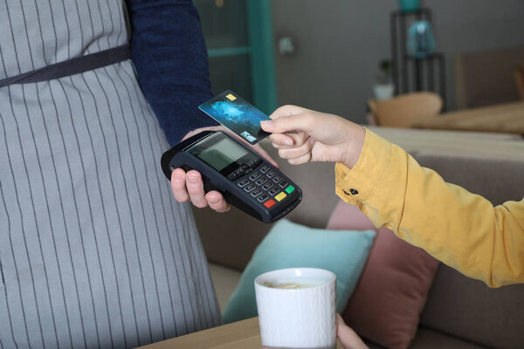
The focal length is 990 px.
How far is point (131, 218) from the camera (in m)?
1.39
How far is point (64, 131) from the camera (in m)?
1.35
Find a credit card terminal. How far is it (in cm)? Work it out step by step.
Position in the image: (236, 174)
Endpoints: (176, 145), (295, 206)
Size in pixels = √((295 - 176)² + (206 - 145)²) = 134 px
Physical size ≈ 17.0 cm
Depth = focal length × physical size / size in pixels = 990 × 17.0 / 134 = 125.6 cm
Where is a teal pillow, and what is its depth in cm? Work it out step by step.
Position in the image: (301, 254)
Endpoints: (224, 310), (375, 233)
Size in pixels = √((375 - 224)² + (310 - 233)²) = 169 px
Physical size ≈ 39.8 cm
Depth = focal length × physical size / size in pixels = 990 × 39.8 / 169 = 233.1 cm
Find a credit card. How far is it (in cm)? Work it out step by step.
Position in the image: (237, 116)
Endpoints: (210, 99), (267, 135)
Size in pixels = √((267 - 210)² + (135 - 99)²) = 67 px
Physical size ≈ 8.5 cm
Depth = focal length × physical size / size in pixels = 990 × 8.5 / 67 = 125.6 cm
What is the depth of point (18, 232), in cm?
132.3
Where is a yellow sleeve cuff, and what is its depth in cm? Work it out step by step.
Position in the image: (364, 170)
Endpoints: (343, 200), (385, 140)
Size in pixels = √((385 - 343)² + (200 - 140)²) = 73 px
Physical size ≈ 9.9 cm
Depth = focal length × physical size / size in pixels = 990 × 9.9 / 73 = 134.3 cm
